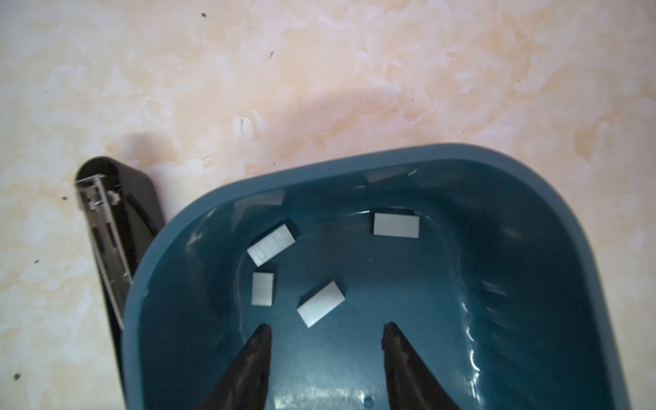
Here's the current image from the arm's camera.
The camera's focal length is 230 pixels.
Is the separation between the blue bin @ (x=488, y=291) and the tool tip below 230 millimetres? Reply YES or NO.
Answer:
YES.
